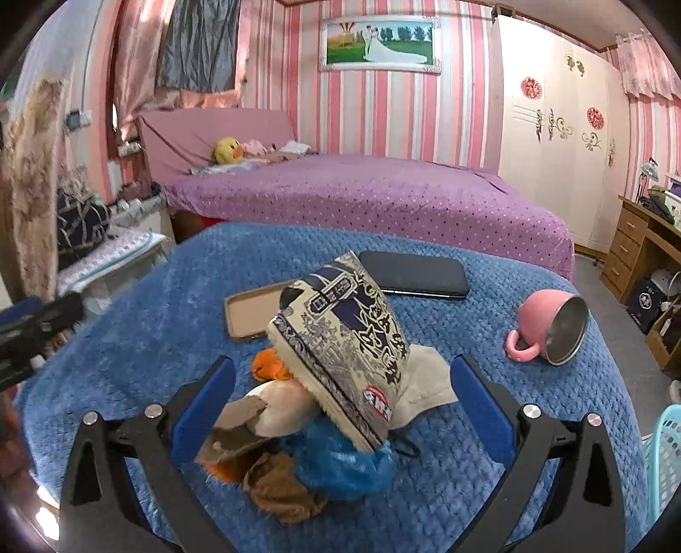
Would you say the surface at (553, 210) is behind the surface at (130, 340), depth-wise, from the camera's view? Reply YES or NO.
YES
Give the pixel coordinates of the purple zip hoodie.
can't see any purple zip hoodie
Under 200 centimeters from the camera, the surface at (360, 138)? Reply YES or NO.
NO
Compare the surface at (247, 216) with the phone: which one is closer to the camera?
the phone
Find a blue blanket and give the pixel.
(170, 323)
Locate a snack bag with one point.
(345, 340)
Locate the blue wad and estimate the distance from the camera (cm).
(341, 464), 11.7 centimeters
